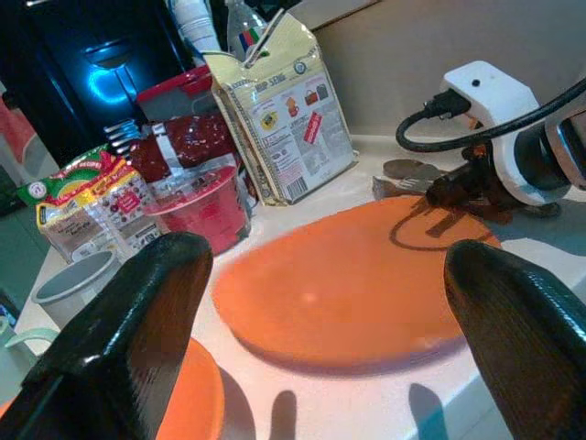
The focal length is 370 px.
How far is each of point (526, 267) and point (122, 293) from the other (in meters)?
0.078

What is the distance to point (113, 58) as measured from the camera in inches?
23.72

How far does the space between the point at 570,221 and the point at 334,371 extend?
0.698 ft

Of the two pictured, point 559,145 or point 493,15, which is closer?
point 559,145

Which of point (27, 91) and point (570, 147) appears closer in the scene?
point (570, 147)

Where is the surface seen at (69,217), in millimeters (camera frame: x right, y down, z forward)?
(-295, -1, 479)

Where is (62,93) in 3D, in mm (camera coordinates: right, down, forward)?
(-363, -195, 573)

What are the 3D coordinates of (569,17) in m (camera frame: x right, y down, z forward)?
(0.205, -0.151, 0.279)

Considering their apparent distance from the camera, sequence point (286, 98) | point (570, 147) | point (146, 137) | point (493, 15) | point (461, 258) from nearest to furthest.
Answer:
point (461, 258), point (570, 147), point (493, 15), point (286, 98), point (146, 137)

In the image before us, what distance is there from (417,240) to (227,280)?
17.4 cm

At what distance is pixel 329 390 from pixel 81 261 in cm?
31.5

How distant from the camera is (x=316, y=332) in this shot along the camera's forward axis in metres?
0.268

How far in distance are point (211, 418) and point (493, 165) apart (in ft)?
0.779

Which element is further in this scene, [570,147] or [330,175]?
[330,175]

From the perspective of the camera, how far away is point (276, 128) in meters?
0.488

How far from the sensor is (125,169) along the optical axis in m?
0.519

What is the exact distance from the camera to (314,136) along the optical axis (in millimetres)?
516

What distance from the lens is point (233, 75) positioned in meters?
0.474

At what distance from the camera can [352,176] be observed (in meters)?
0.533

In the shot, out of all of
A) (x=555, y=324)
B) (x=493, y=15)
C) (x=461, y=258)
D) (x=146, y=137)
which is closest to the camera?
(x=555, y=324)

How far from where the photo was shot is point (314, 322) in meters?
0.279

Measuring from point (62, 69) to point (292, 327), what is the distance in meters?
0.554

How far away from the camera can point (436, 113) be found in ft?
0.850
